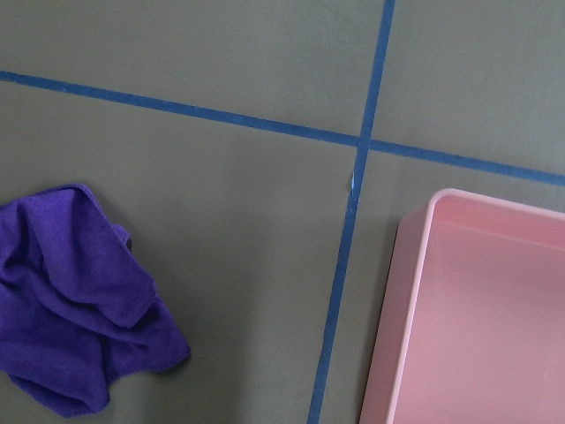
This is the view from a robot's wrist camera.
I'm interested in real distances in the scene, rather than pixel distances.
Euclidean point (506, 409)–point (386, 295): 5.9 inches
point (506, 409) depth: 14.3 inches
point (386, 295) distance to camera: 14.3 inches
